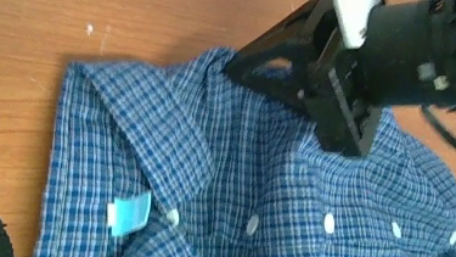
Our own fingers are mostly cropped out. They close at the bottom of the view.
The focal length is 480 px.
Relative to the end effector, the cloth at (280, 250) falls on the right.
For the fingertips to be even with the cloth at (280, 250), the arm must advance 5.3 inches.
